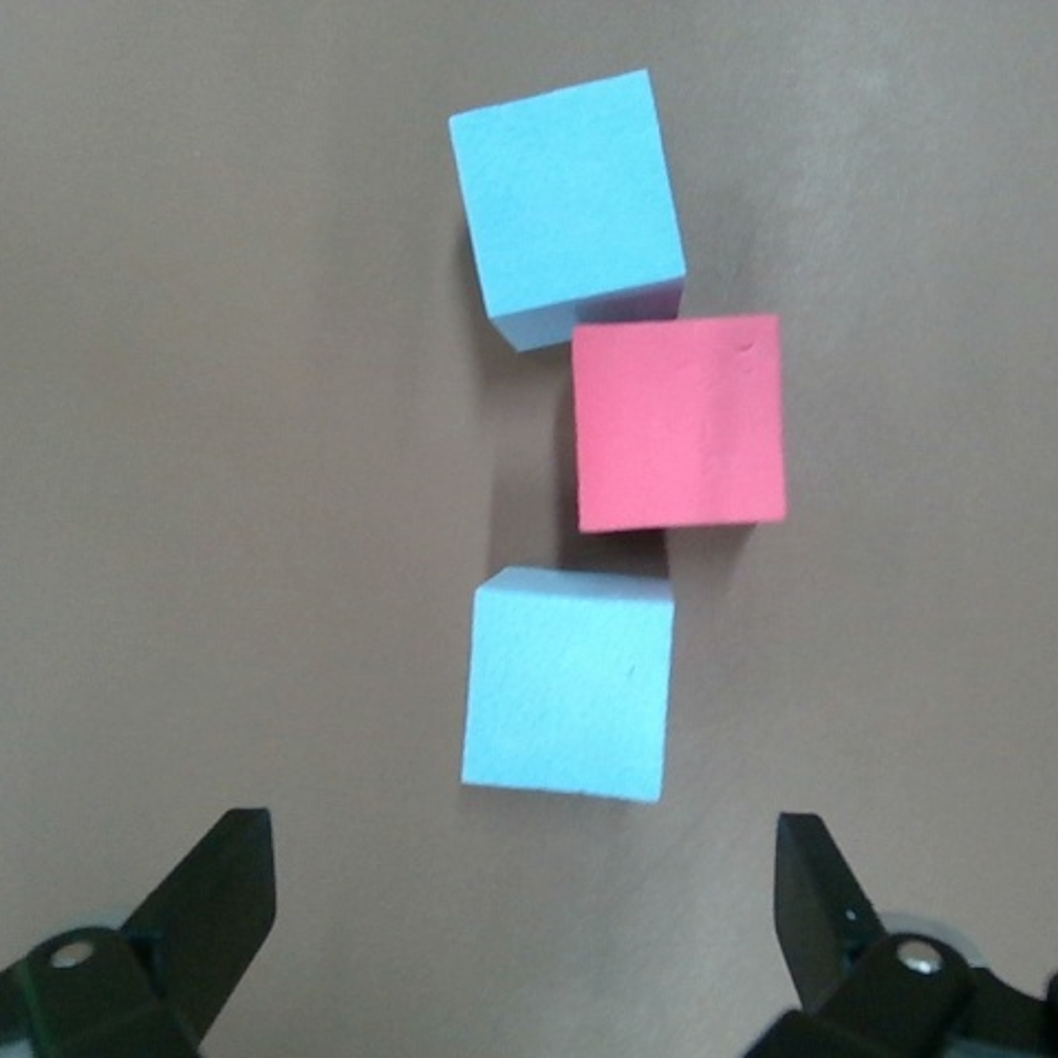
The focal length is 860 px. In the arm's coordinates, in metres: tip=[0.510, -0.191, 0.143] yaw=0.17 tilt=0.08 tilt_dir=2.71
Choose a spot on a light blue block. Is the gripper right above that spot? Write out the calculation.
Light blue block: pixel (567, 682)
Where the gripper would land: (562, 734)
Gap right in the picture ≈ 0.002 m
Gap up in the picture ≈ 0.016 m
Picture right, in the arm's axes = (cos(yaw), sin(yaw)) = (cos(0.17), sin(0.17)) = (0.986, 0.169)
Picture up, in the arm's axes = (-sin(yaw), cos(yaw)) = (-0.169, 0.986)
Move = gap right × picture right + gap up × picture up = 0.002 × (0.986, 0.169) + 0.016 × (-0.169, 0.986) = (-0.001, 0.016) m
Goal = tip + move = (0.510, -0.191) + (-0.001, 0.016) = (0.509, -0.175) m
Length of the move = √((-0.001)² + 0.016²) = 0.016 m
Lined up (within 0.02 m)? 0.016 < 0.02, so yes
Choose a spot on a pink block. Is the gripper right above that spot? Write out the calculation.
Pink block: pixel (675, 395)
Where the gripper would land: (562, 734)
Gap right in the picture ≈ 0.035 m
Gap up in the picture ≈ 0.098 m
Picture right, in the arm's axes = (cos(yaw), sin(yaw)) = (cos(0.17), sin(0.17)) = (0.986, 0.169)
Picture up, in the arm's axes = (-sin(yaw), cos(yaw)) = (-0.169, 0.986)
Move = gap right × picture right + gap up × picture up = 0.035 × (0.986, 0.169) + 0.098 × (-0.169, 0.986) = (0.018, 0.103) m
Goal = tip + move = (0.510, -0.191) + (0.018, 0.103) = (0.528, -0.088) m
Length of the move = √(0.018² + 0.103²) = 0.105 m
Lined up (within 0.02 m)? 0.105 ≥ 0.02, so no
